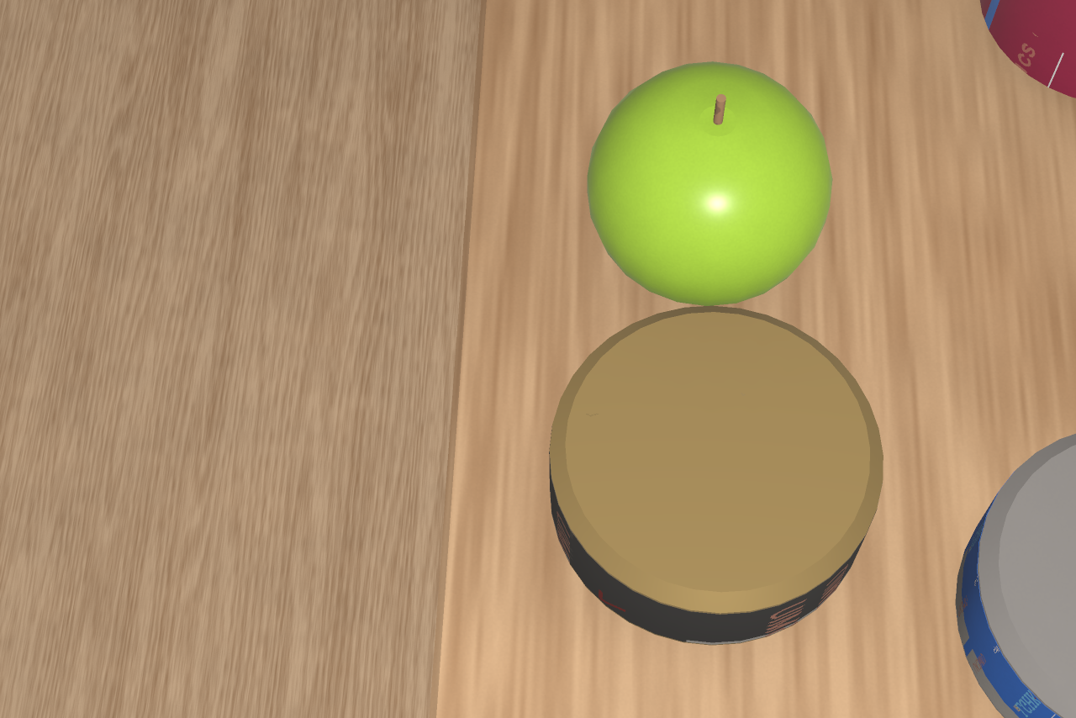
What depth would a depth sensor at the camera report for the can seen at <713, 474>? Reply in plain English.
=> The scene depth at the can seen at <713, 474> is 16.6 in.
Pixel <757, 619> — depth? Reply in plain English.
=> From where the picture was taken, pixel <757, 619> is about 16.4 in away.
Find the distance between the can seen at <713, 474> and pixel <686, 102>. Reply in plain English.
=> The can seen at <713, 474> and pixel <686, 102> are 3.9 in apart.
How far from the camera would you say pixel <745, 134> is? Reply in plain English.
=> The depth of pixel <745, 134> is 17.1 in.
